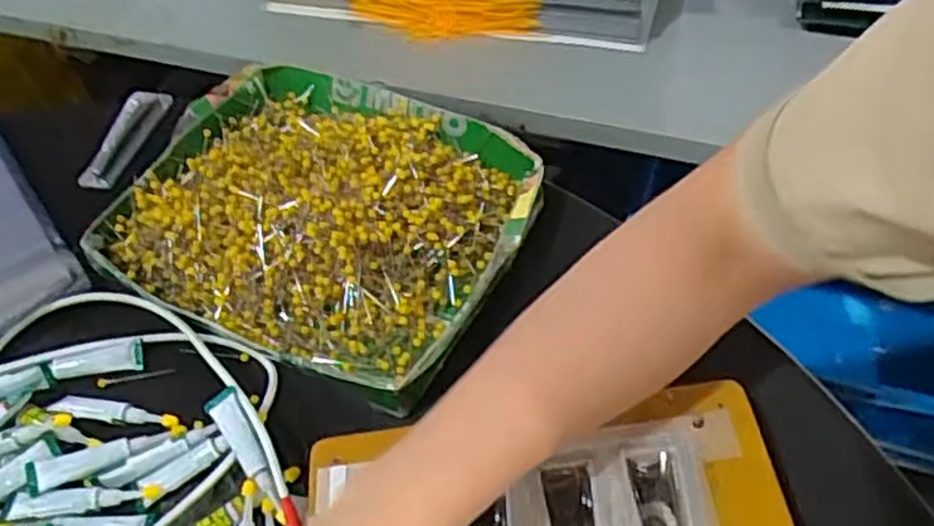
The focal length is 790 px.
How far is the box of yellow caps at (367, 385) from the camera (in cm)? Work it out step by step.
Opposite edges: (173, 132), (489, 291)
Physical size ~ 24.5 cm
Size in the image = sqrt((489 - 173)**2 + (291 - 132)**2) = 354 px
Distance from the camera = focal length * physical size / size in the image = 790 * 24.5 / 354 = 54.7 cm
